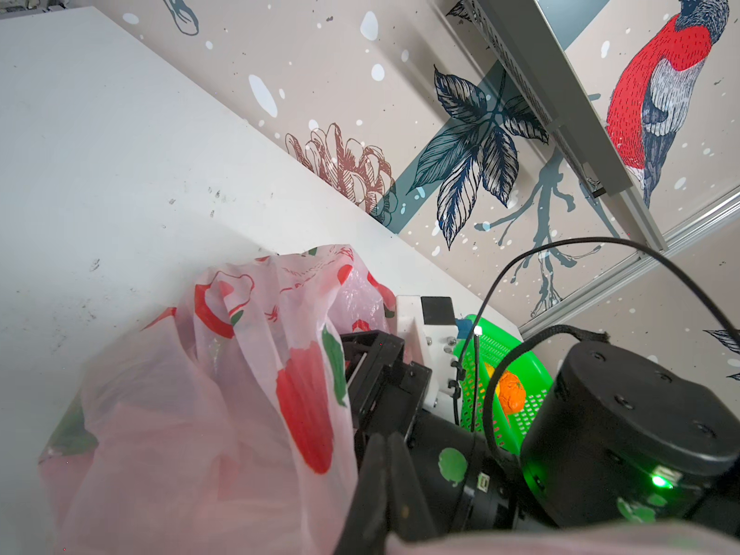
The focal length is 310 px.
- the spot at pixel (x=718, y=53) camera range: 53.3cm
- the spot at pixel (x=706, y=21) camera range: 50.3cm
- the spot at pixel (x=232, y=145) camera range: 47.5cm
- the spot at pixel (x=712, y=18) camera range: 50.0cm
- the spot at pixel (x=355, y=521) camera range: 6.5cm
